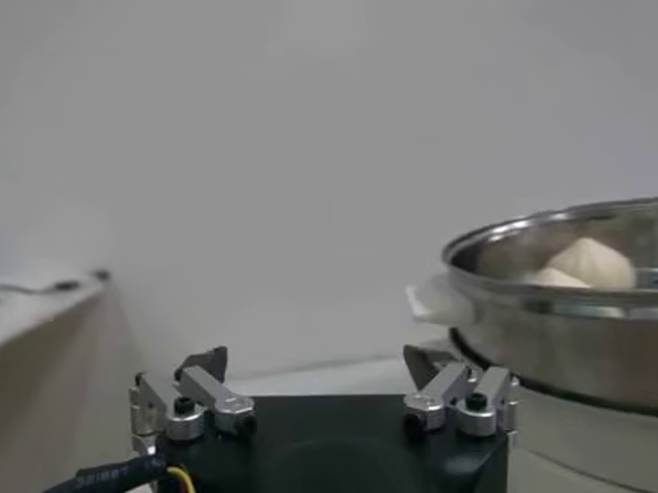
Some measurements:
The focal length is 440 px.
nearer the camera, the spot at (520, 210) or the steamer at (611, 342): steamer at (611, 342)
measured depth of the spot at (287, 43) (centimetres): 63.5
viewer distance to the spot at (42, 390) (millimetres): 738
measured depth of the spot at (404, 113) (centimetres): 64.9
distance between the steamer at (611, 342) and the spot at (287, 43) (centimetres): 55.7
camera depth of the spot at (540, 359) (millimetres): 296
